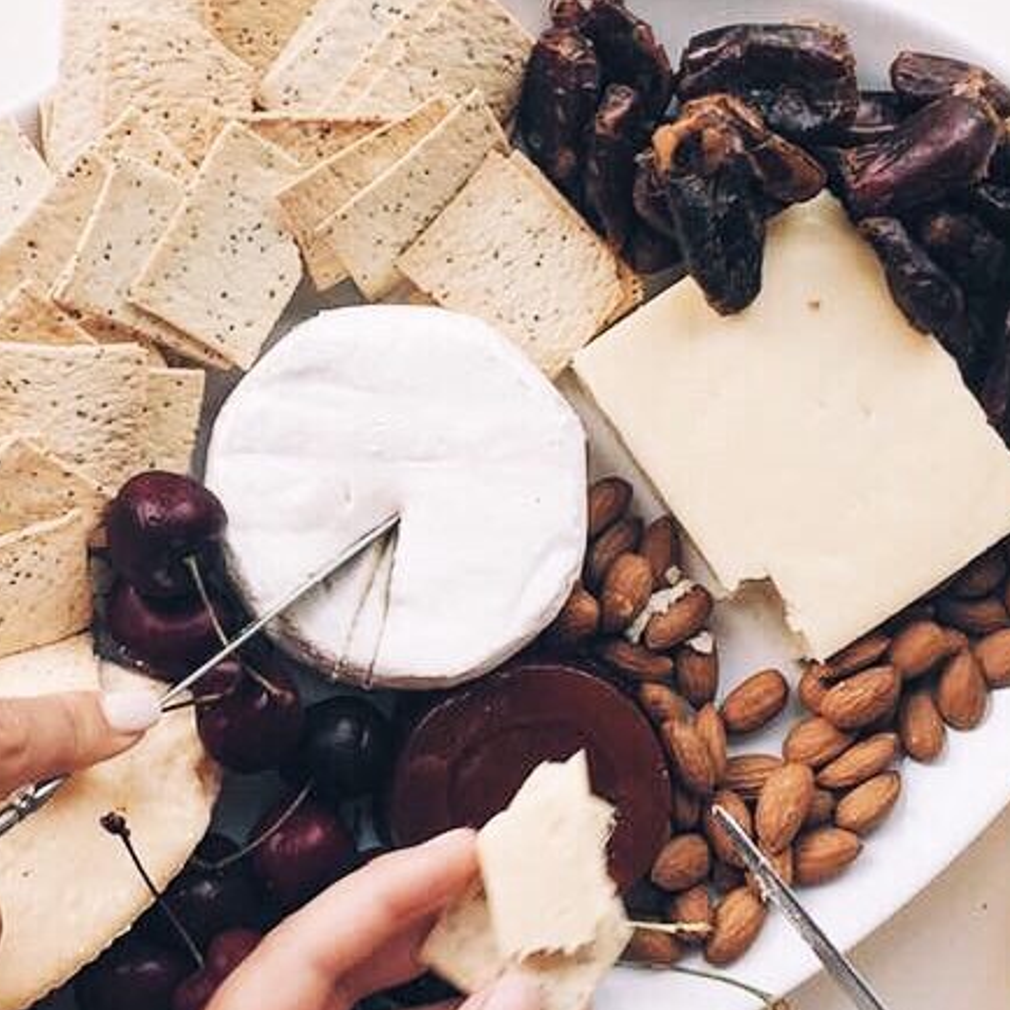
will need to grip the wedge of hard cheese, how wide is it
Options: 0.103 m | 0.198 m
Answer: 0.103 m
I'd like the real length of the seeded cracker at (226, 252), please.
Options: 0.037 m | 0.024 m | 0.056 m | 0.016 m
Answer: 0.056 m
